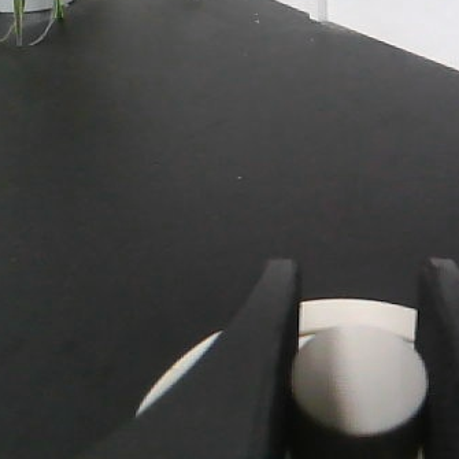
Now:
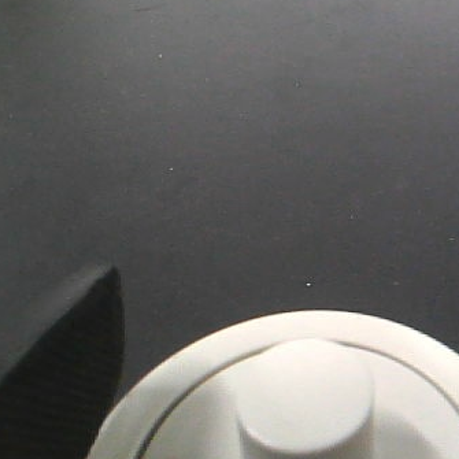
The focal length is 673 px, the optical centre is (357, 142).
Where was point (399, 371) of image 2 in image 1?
out of view
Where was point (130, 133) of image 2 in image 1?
[229, 260]
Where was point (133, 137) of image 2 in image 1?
[231, 264]
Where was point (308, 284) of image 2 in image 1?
hidden
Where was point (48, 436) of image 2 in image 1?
on the gripper
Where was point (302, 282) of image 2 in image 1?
hidden
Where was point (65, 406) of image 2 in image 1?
on the gripper
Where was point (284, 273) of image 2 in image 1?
hidden
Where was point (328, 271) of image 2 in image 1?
hidden
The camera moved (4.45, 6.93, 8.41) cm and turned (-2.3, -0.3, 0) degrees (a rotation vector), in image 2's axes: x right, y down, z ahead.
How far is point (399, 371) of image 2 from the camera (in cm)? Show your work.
Same point in image 1: out of view, so can't triangulate
Depth ≈ 12.2 cm
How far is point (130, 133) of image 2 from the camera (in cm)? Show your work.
Same point in image 1: (229, 260)
Lens distortion: small
With the camera's turn undone = (229, 260) rotated by (2.3, 0.3, 0) degrees = (233, 232)
Parallax in x = 233 - 130 = 103 px
Pixels from centre = 233 - 357 = -124 px
Depth = (focal length × move right - pixels from centre × move ahead) / parallax = (673 × 4.45 - (-124) × 8.41) / 103 = (2994.85 - (-1042.84)) / 103 = 4037.69 / 103 = 39.2 cm
